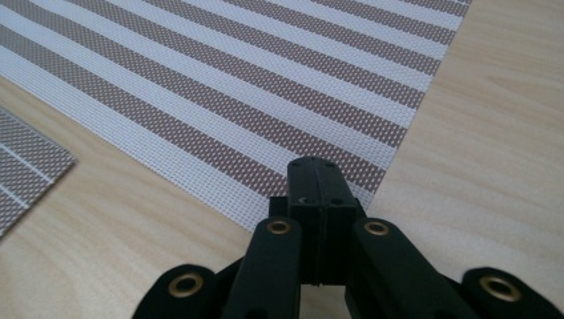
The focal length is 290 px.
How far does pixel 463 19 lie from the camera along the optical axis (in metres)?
0.155

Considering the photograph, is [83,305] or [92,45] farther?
[92,45]

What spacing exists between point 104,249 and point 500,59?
0.199 meters

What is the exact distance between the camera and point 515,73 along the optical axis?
0.136m

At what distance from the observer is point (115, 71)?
0.155 m

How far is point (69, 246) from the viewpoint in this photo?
0.376ft

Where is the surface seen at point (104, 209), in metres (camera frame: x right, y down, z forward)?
(-0.074, 0.021, 0.120)

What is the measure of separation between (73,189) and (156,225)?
0.145 ft

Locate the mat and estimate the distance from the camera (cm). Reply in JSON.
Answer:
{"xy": [266, 93], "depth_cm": 14.1}

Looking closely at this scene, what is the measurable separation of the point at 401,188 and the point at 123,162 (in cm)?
12.1

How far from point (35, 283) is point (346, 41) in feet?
0.574

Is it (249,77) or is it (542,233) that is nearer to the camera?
(542,233)

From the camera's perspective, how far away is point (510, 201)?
110 mm

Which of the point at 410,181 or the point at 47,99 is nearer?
the point at 410,181

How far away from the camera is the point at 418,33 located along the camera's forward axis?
152mm

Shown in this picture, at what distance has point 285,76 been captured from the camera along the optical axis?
5.71 inches

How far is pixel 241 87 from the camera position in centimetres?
14.4

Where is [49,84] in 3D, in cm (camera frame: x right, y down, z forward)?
(-12.5, -4.1, 15.5)
